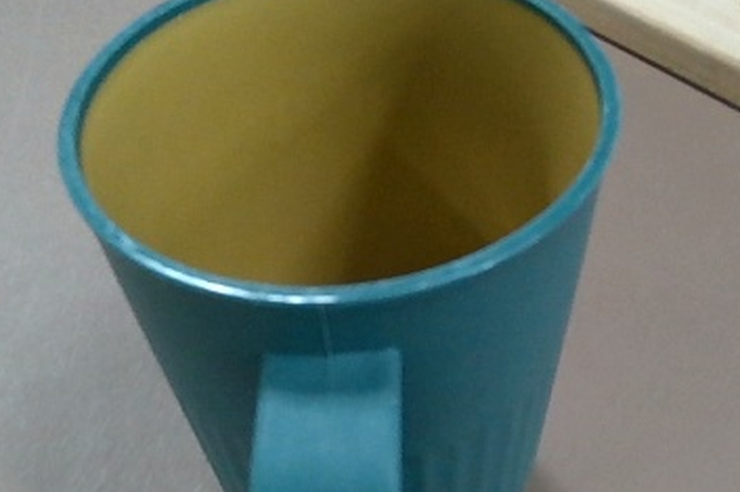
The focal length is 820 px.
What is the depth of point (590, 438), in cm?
22.3
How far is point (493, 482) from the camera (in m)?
0.148
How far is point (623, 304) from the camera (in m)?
0.253
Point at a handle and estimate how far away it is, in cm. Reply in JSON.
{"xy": [328, 463], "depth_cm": 9.3}
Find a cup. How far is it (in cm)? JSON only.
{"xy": [336, 160], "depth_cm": 16.6}
